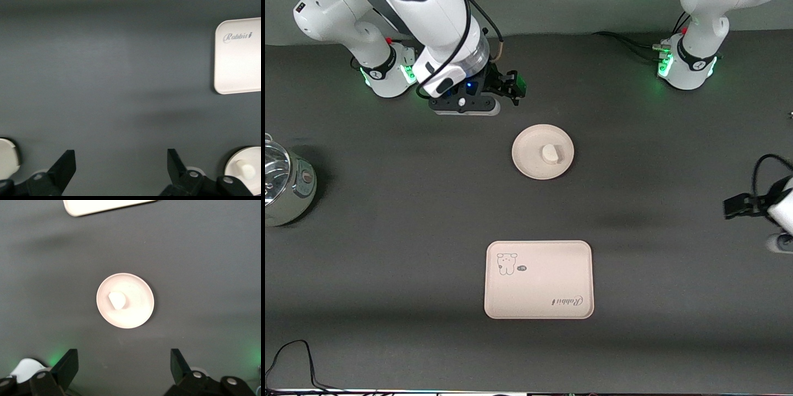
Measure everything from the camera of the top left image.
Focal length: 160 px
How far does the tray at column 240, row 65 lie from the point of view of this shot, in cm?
50 cm
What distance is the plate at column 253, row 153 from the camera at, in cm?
56 cm
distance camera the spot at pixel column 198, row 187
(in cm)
9 cm
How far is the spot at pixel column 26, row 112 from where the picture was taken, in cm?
52 cm
